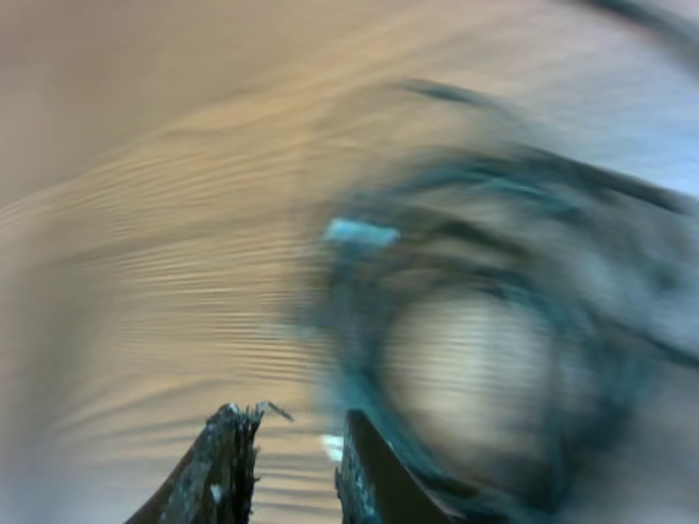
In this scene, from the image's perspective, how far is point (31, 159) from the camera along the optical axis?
0.489 m

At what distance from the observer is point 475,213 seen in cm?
19.0

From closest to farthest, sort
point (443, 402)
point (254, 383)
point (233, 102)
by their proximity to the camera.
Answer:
1. point (443, 402)
2. point (254, 383)
3. point (233, 102)

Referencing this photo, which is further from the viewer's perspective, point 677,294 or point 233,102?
point 233,102

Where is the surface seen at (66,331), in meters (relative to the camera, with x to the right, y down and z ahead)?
(-0.239, 0.059, 0.376)

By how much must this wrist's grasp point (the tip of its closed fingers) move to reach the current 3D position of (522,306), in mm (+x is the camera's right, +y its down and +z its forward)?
(71, -18, 80)

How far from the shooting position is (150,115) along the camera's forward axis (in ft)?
1.139

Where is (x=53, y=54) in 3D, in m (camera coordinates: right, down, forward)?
(-0.334, -0.235, 0.498)

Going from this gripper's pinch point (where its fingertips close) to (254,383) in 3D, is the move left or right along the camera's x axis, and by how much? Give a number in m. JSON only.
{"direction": "left", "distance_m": 0.041}

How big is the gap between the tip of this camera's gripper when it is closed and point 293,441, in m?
0.139

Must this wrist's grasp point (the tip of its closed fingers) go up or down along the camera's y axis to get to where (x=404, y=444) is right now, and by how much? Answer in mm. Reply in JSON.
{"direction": "down", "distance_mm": 39}

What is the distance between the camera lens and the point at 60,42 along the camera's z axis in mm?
488

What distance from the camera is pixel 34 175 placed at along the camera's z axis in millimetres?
476

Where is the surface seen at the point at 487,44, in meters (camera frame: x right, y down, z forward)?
(0.056, -0.089, 0.198)

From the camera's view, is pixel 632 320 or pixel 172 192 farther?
pixel 172 192

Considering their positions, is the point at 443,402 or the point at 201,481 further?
the point at 443,402

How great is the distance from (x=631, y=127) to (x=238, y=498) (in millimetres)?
165

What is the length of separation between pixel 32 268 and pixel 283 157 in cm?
34.1

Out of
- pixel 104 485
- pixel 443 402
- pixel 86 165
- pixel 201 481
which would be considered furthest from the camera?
pixel 86 165

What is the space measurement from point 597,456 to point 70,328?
1.246 ft

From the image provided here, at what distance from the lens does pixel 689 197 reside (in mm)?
152

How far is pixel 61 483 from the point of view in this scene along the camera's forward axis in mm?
345

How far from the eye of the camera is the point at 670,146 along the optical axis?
0.157 metres

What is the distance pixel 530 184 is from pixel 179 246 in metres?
0.214

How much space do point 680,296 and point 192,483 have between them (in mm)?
149

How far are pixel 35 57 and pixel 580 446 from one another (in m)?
0.662

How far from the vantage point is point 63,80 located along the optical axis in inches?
18.42
